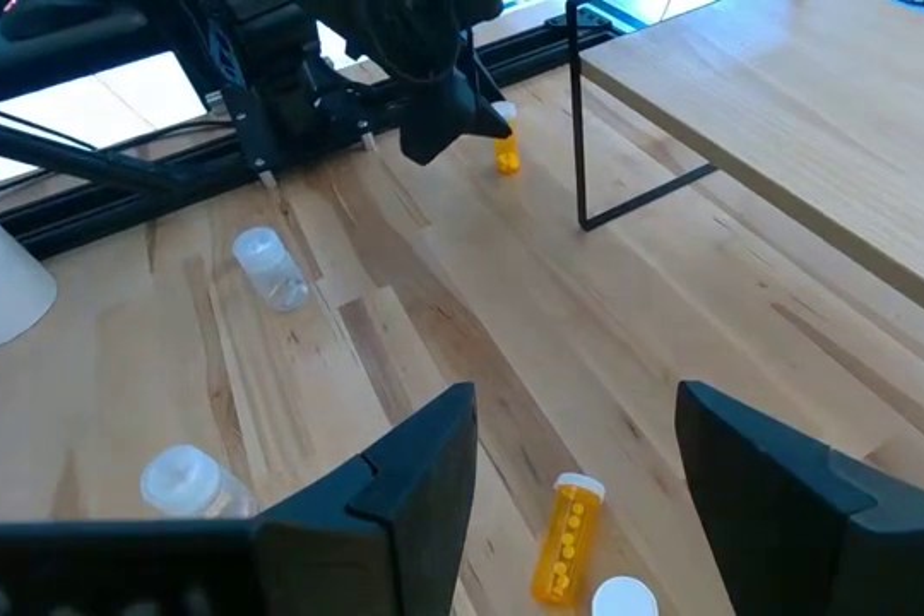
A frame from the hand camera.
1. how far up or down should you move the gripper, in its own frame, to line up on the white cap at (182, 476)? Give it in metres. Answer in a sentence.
Go 0.122 m down.
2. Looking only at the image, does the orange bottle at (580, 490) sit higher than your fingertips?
No.
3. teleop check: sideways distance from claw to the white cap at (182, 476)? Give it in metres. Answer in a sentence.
It's 0.190 m left.
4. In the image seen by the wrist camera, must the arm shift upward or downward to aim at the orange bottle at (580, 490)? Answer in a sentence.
The answer is down.
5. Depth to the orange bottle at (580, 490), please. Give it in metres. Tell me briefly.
Looks like 0.297 m.
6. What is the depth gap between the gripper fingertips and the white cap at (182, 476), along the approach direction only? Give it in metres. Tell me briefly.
Roughly 0.136 m ahead of the tips.
